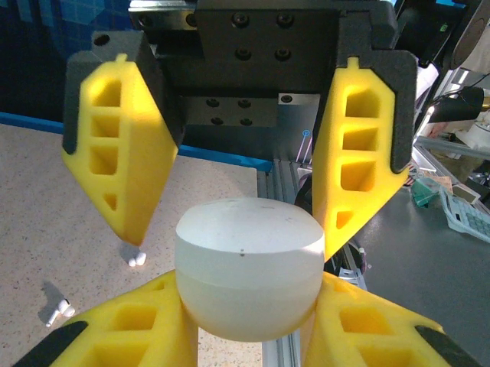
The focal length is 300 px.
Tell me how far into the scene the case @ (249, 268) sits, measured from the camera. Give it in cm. 6.3 centimeters.
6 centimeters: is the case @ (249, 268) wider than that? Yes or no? no
